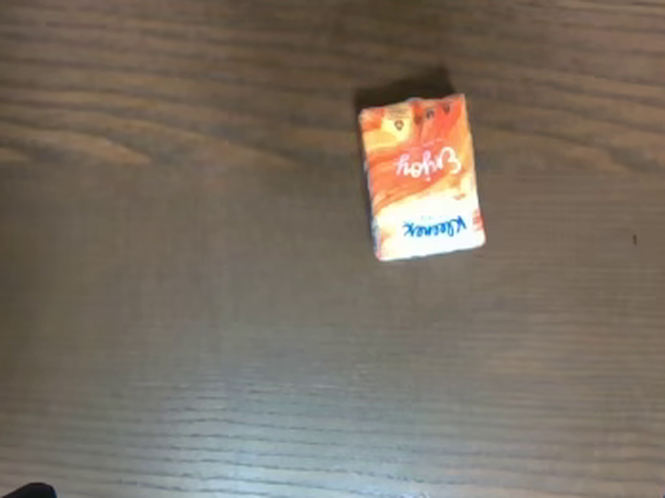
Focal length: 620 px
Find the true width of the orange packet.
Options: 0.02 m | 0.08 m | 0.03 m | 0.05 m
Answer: 0.05 m
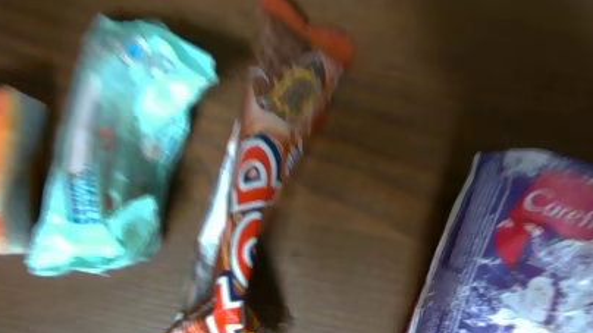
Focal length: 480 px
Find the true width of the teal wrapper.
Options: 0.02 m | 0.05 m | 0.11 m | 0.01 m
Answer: 0.05 m
